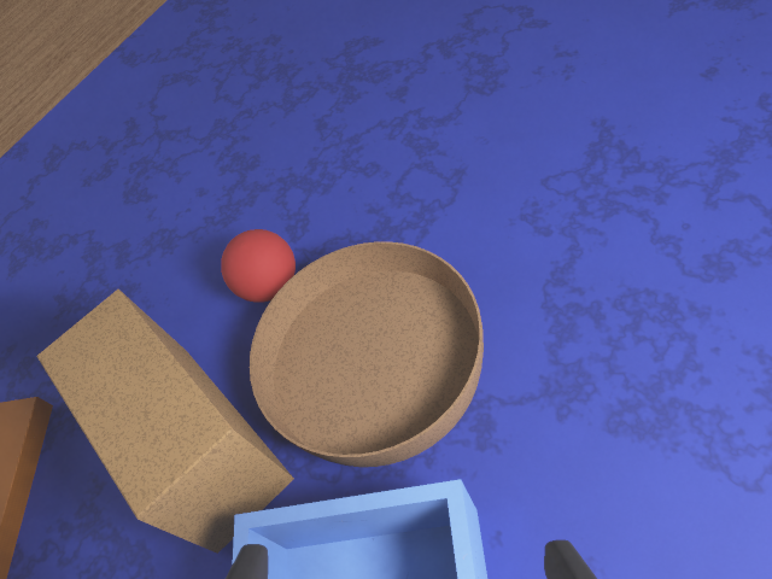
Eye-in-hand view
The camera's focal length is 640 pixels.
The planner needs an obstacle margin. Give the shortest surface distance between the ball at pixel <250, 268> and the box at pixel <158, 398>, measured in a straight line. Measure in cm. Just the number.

4

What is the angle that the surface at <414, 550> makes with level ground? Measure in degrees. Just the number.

0

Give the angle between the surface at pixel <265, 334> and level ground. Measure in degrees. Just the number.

85

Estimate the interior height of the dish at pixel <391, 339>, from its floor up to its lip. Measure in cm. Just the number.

2

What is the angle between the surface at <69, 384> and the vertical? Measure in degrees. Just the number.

90

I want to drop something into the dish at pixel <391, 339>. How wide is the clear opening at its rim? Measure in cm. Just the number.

12

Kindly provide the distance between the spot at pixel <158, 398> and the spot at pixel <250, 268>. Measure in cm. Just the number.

10

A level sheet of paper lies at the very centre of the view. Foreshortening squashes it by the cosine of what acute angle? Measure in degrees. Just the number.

36

